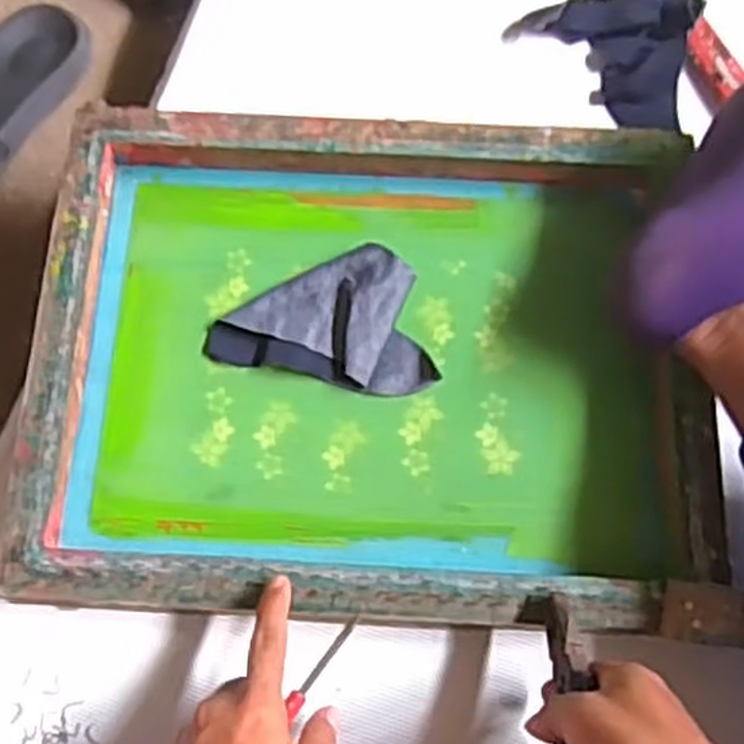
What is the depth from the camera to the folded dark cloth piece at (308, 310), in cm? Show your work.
Opposite edges: (204, 355), (429, 355)
Real size parallel to the image plane ≈ 16.0 cm
Size in pixels = 429 - 204 = 225 px
Focal length ≈ 950 px
Depth = focal length × real size / size in pixels = 950 × 16.0 / 225 = 67.6 cm
